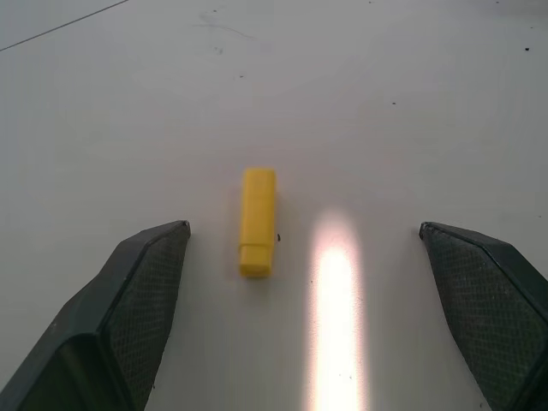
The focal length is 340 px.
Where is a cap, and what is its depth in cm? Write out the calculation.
Pixel: (256, 222)
Opposite edges: (257, 168), (257, 277)
Size in pixels = 277 − 168 = 109 px
Actual size ≈ 3.4 cm
Depth = focal length × actual size ÷ size in pixels = 340 × 3.4 ÷ 109 = 10.6 cm
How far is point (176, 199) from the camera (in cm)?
11.3
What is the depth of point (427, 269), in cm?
10.2
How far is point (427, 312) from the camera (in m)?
0.10
